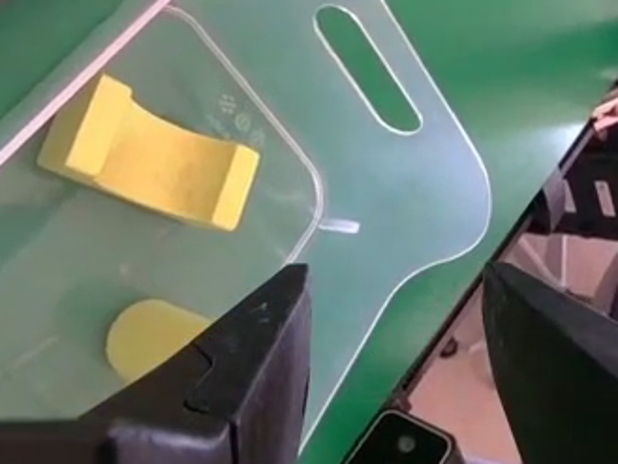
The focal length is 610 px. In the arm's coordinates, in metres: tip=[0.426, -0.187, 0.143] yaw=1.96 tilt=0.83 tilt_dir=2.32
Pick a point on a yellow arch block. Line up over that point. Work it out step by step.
Yellow arch block: pixel (171, 170)
Going straight down, the gripper lands at: (78, 220)
Offset right in the image ≈ 0.024 m
Offset up in the image ≈ 0.016 m
Image right, in the arm's axes = (cos(yaw), sin(yaw)) = (cos(1.96), sin(1.96)) = (-0.379, 0.925)
Image up, in the arm's axes = (-sin(yaw), cos(yaw)) = (-0.925, -0.379)
Move = offset right × image right + offset up × image up = 0.024 × (-0.379, 0.925) + 0.016 × (-0.925, -0.379) = (-0.024, 0.016) m
Goal = tip + move = (0.426, -0.187) + (-0.024, 0.016) = (0.402, -0.171) m
Length of the move = √((-0.024)² + 0.016²) = 0.029 m
Lined up before the move (within 0.02 m)? 0.029 ≥ 0.02, so no
